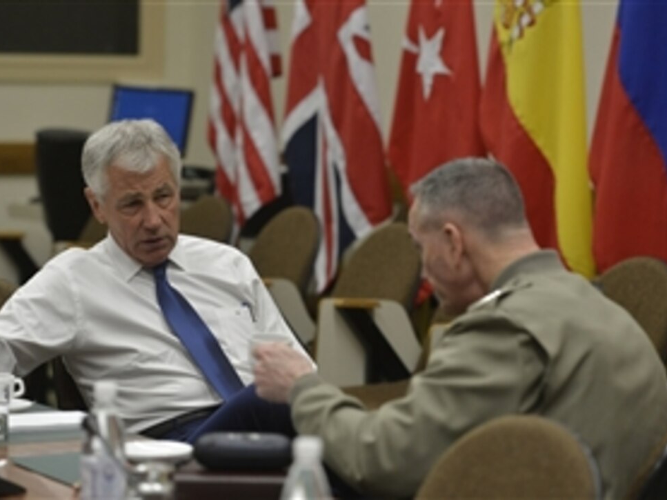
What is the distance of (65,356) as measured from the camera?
22.4 ft

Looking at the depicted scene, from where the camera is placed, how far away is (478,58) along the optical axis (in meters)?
11.9

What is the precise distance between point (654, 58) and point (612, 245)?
68 cm

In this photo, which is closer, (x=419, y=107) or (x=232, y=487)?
(x=232, y=487)

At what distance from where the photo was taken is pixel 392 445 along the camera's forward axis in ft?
15.3

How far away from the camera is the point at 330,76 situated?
514 inches

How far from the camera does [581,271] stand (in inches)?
411

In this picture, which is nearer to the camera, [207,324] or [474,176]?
[474,176]

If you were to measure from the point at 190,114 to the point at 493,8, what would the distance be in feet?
10.5

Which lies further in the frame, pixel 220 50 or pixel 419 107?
pixel 220 50

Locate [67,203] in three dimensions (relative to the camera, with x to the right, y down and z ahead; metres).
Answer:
(-1.31, -0.23, 14.53)

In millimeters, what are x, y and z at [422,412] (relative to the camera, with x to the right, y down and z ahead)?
(140, 255, 4648)

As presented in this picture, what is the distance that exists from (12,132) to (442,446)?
41.3 feet

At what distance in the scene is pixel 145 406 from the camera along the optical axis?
6.64 m

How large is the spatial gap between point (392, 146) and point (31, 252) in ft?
8.75

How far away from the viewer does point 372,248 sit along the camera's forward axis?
37.1ft

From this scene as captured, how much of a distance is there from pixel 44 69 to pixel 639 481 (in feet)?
41.8

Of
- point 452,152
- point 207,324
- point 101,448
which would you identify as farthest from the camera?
point 452,152

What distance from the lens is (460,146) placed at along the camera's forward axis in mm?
11744

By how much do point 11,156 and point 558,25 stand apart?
6797 mm

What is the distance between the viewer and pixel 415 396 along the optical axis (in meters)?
4.69

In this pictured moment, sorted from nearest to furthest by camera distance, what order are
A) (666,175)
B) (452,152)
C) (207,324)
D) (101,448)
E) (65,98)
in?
(101,448) < (207,324) < (666,175) < (452,152) < (65,98)

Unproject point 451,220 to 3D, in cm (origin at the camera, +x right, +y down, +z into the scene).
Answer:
(20, -5, 497)
